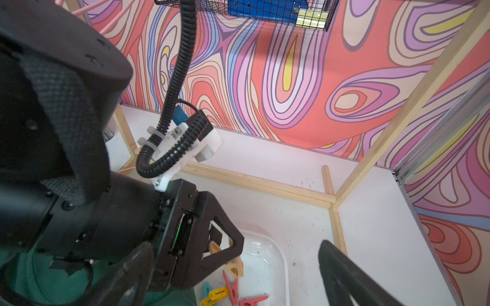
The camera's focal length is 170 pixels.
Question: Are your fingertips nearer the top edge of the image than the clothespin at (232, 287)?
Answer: yes

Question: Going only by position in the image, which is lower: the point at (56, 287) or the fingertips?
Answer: the point at (56, 287)

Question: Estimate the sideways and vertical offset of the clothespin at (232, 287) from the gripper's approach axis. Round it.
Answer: 1 inch left, 11 inches down

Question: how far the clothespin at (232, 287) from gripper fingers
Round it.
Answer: approx. 12 inches

